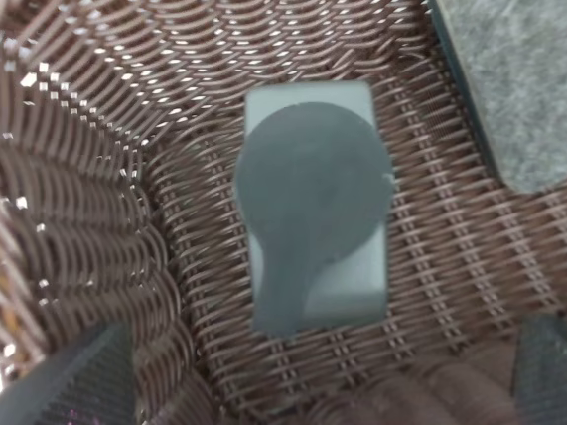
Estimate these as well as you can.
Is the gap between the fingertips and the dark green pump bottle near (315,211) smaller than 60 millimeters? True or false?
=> true
